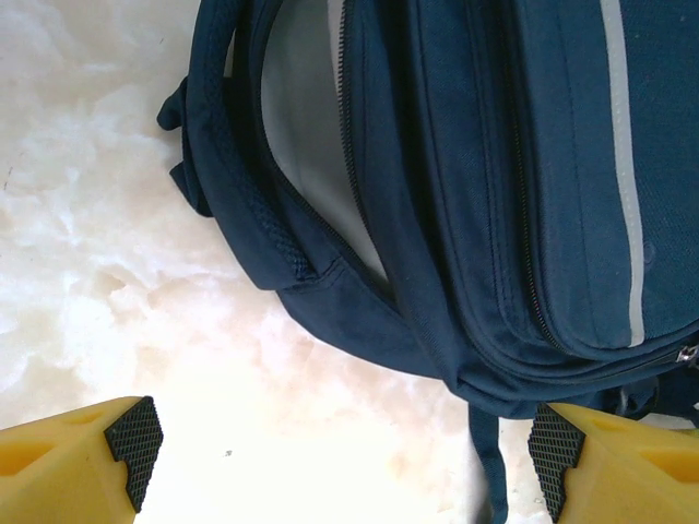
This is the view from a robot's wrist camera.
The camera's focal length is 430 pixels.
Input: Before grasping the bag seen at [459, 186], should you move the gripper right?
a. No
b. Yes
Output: b.
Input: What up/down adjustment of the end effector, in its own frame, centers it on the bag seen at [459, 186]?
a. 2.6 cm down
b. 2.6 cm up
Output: b.
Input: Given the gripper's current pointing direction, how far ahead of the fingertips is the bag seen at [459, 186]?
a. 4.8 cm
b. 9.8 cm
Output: b.
